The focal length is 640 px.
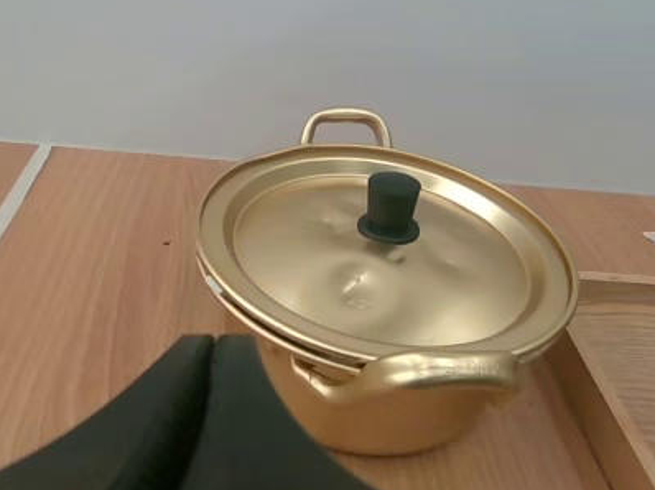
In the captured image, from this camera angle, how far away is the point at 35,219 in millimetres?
388

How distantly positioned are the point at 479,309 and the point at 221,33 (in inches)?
10.96

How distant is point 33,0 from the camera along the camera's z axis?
41.0cm

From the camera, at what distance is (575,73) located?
1.543 ft

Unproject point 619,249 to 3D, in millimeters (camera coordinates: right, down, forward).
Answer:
(203, 2, 459)

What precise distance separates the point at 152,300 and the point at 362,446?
0.466 feet

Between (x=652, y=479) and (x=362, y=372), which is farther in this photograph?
(x=652, y=479)

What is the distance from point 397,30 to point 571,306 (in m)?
0.25

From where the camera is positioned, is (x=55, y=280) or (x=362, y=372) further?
(x=55, y=280)

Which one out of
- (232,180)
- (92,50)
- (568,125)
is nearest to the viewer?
(232,180)

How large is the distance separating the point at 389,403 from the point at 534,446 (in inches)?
4.13

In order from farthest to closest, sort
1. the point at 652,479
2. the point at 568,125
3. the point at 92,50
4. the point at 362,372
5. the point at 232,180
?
the point at 568,125
the point at 92,50
the point at 232,180
the point at 652,479
the point at 362,372

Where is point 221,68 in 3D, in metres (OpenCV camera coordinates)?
(-0.076, -0.127, 0.448)

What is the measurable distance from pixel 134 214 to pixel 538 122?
12.06 inches

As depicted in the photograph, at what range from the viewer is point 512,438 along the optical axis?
303 millimetres

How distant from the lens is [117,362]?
11.92 inches

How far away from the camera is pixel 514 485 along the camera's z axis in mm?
282

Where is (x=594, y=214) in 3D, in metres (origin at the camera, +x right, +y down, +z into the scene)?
(0.202, -0.024, 0.498)

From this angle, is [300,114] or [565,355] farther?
[300,114]

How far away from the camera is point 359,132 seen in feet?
1.59

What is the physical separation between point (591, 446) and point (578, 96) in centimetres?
27.8

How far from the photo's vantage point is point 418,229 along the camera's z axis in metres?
0.29

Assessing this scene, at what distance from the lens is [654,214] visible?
51.0cm
